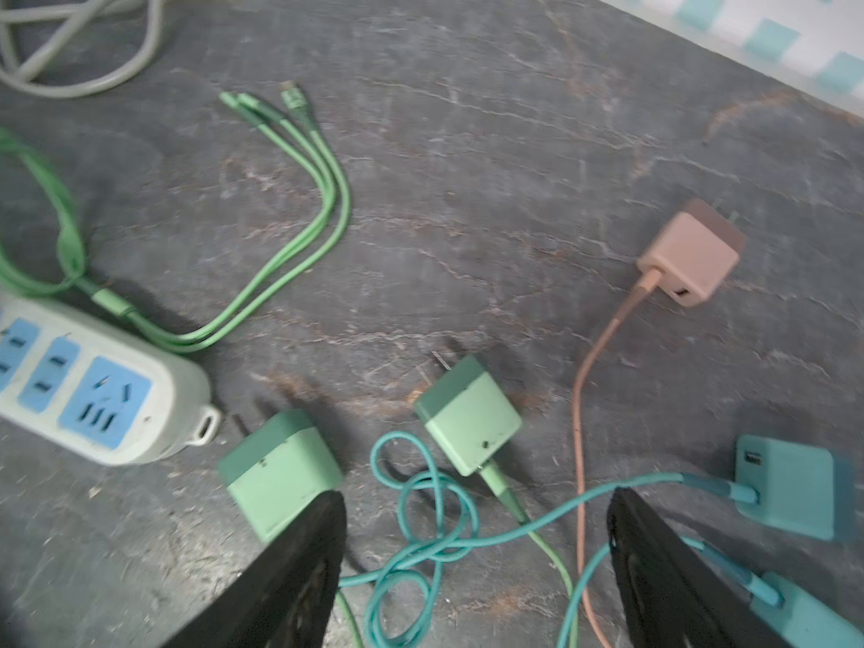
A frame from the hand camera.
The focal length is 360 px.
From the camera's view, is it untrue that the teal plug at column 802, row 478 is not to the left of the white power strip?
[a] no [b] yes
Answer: [a] no
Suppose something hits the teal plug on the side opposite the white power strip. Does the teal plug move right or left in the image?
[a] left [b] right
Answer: [a] left
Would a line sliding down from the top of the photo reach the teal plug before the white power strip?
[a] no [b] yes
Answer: [a] no
